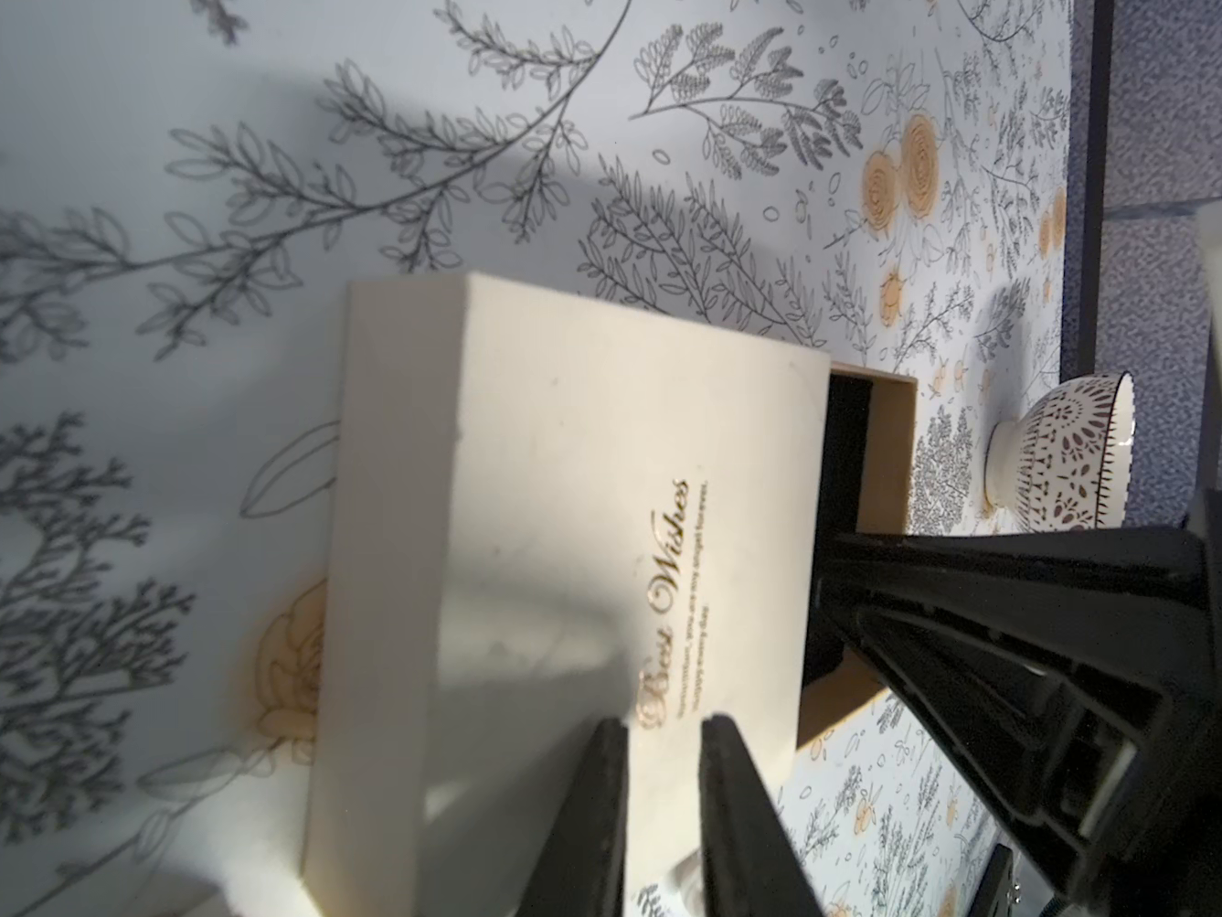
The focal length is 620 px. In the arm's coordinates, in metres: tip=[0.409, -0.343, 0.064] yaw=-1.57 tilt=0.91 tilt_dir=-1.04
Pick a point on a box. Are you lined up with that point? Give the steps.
Box: at (582, 457)
Going straight down, the gripper lands at: (638, 735)
Error right in the image ≈ -0.013 m
Error up in the image ≈ 0.043 m
Image right, in the arm's axes = (cos(yaw), sin(yaw)) = (cos(-1.57), sin(-1.57)) = (0.001, -1.000)
Image up, in the arm's axes = (-sin(yaw), cos(yaw)) = (1.000, 0.001)
Move = error right × image right + error up × image up = -0.013 × (0.001, -1.000) + 0.043 × (1.000, 0.001) = (0.043, 0.013) m
Target = tip + move = (0.409, -0.343) + (0.043, 0.013) = (0.452, -0.330) m
Distance to move = √(0.043² + 0.013²) = 0.045 m
Lined up (within 0.02 m)? 0.045 ≥ 0.02, so no
